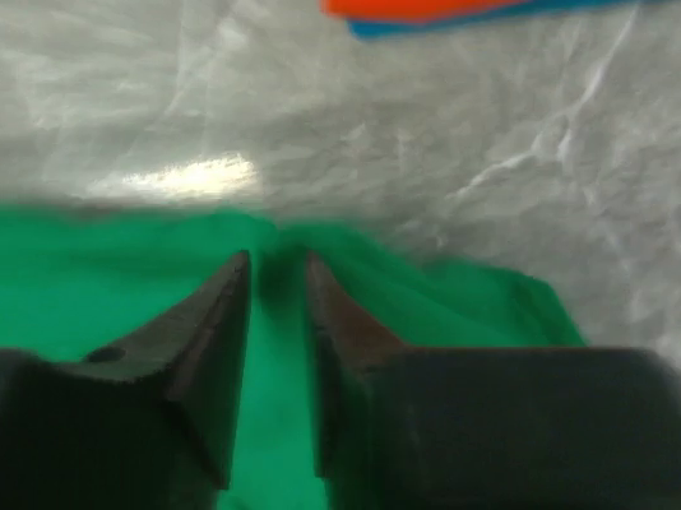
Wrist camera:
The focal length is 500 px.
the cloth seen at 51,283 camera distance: 344 mm
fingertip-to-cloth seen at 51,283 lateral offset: 162 mm to the left
